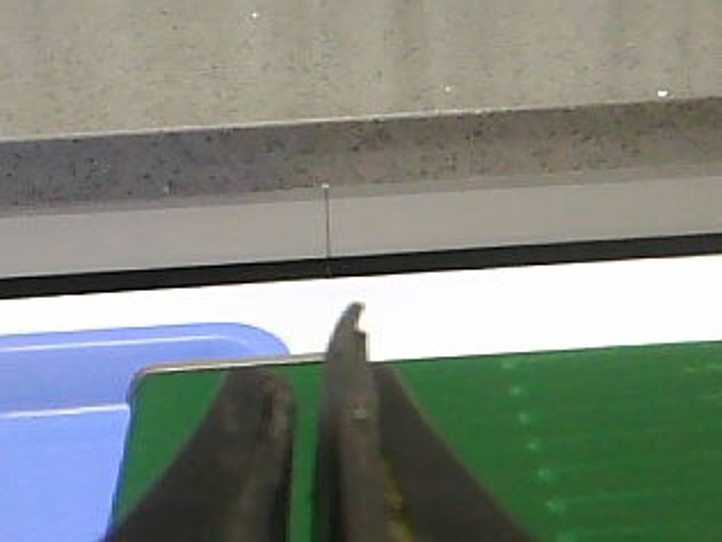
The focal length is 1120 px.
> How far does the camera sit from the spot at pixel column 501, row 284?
Its depth is about 61.6 cm.
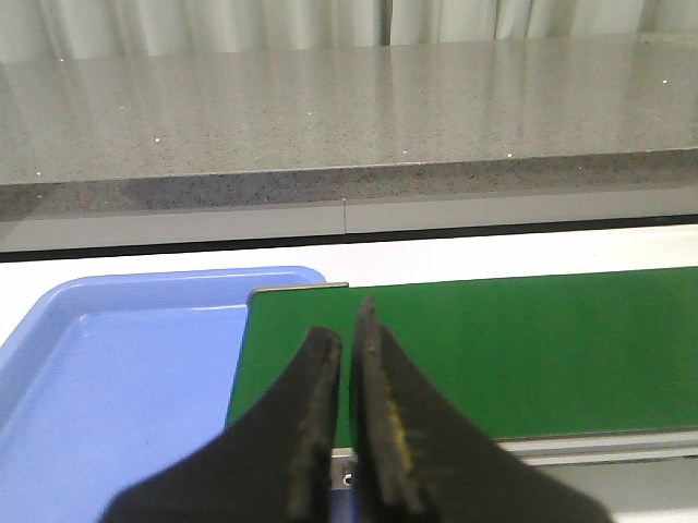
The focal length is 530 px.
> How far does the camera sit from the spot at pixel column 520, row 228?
Its depth is about 61.5 cm.
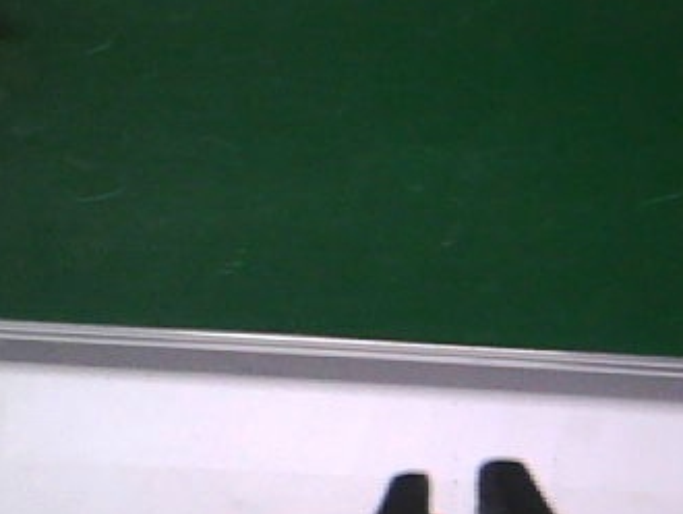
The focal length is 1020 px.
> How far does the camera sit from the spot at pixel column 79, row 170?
Its depth is about 30.1 cm.
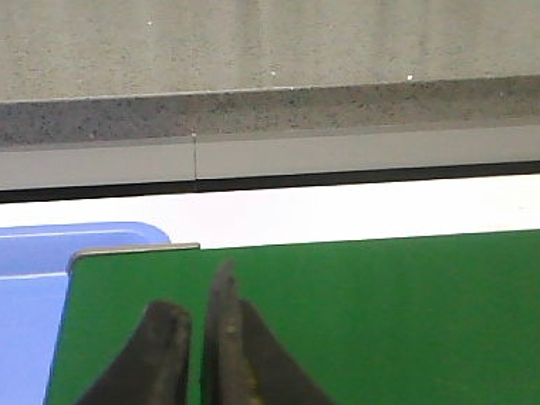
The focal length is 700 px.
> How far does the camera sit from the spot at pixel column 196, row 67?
Its depth is about 60.9 cm.
